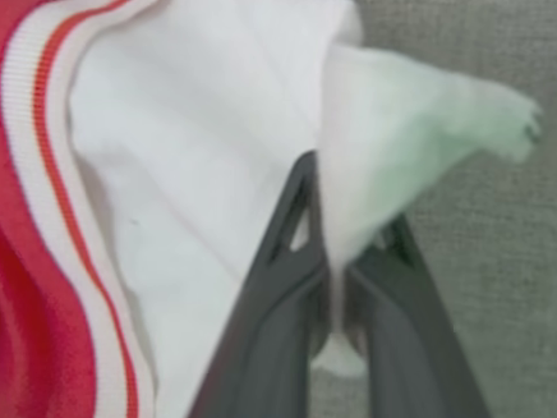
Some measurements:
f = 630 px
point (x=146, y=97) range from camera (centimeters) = 14.4
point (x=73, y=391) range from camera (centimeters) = 16.0
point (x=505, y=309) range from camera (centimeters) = 13.6
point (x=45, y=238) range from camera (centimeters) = 15.5
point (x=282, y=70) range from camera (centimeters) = 13.3
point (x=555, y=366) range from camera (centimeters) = 13.5
